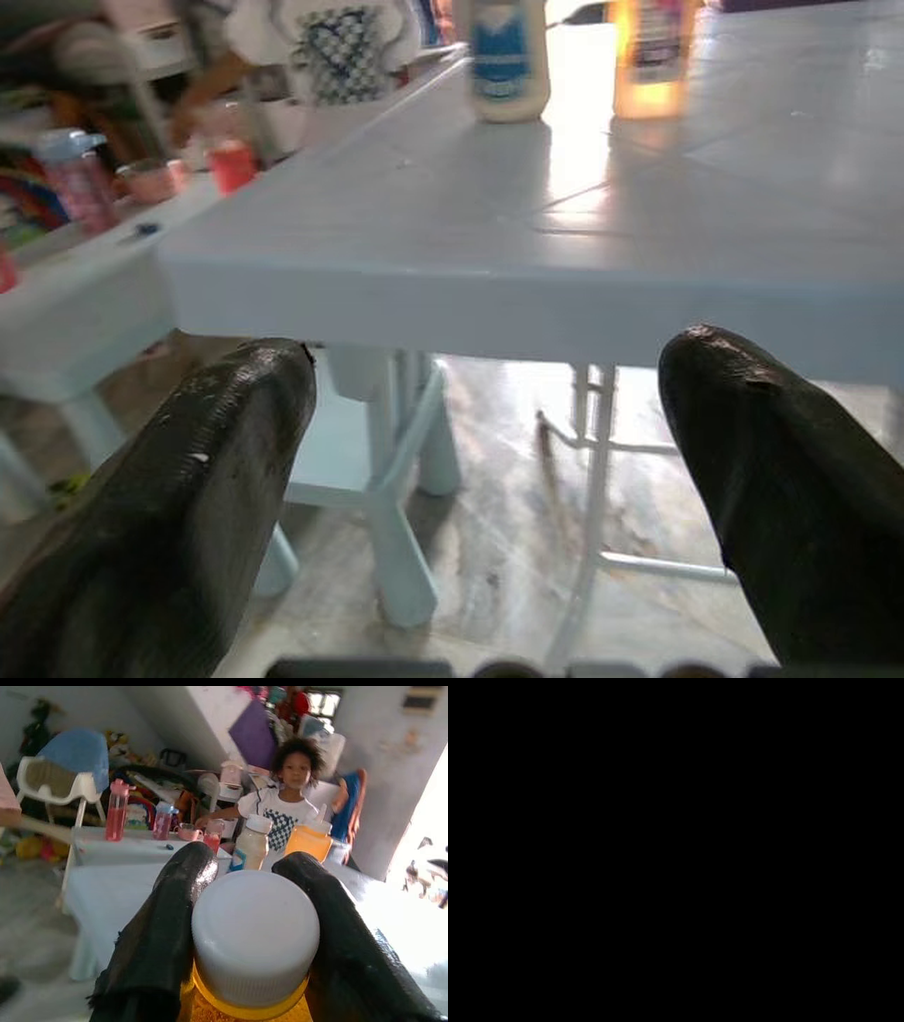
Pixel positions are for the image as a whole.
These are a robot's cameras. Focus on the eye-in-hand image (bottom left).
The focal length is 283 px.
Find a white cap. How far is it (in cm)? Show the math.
Pixel: (255, 934)
Edges: (255, 871), (255, 1007)
Span in the image = 1007 − 871 = 136 px
Physical span ≈ 3.1 cm
Depth = focal length × physical span ÷ span in the image = 283 × 3.1 ÷ 136 = 6.5 cm
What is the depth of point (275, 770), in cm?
119.3
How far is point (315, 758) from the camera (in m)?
1.105
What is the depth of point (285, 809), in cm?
121.9
